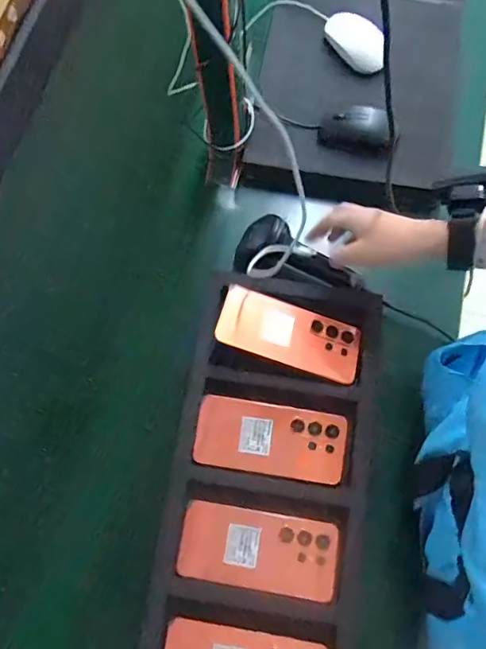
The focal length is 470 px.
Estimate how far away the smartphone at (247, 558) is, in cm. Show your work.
Opposite edges: (180, 537), (336, 566)
Physical span parallel to the image plane ≈ 17.3 cm
Span in pixels = √((336 − 180)² + (566 − 537)²) = 159 px
Depth = focal length × physical span ÷ span in pixels = 470 × 17.3 ÷ 159 = 51.1 cm
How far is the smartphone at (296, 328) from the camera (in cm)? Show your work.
Opposite edges: (220, 311), (358, 360)
Physical span parallel to the image plane ≈ 17.4 cm
Span in pixels = √((358 − 220)² + (360 − 311)²) = 146 px
Depth = focal length × physical span ÷ span in pixels = 470 × 17.4 ÷ 146 = 56.0 cm
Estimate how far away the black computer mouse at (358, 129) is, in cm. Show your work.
Opposite edges: (317, 130), (390, 138)
Physical span parallel to the image plane ≈ 10.2 cm
Span in pixels = √((390 − 317)² + (138 − 130)²) = 73 px
Depth = focal length × physical span ÷ span in pixels = 470 × 10.2 ÷ 73 = 65.7 cm
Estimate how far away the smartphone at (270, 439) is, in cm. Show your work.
Opposite edges: (195, 427), (346, 451)
Physical span parallel to the image plane ≈ 17.4 cm
Span in pixels = √((346 − 195)² + (451 − 427)²) = 153 px
Depth = focal length × physical span ÷ span in pixels = 470 × 17.4 ÷ 153 = 53.5 cm
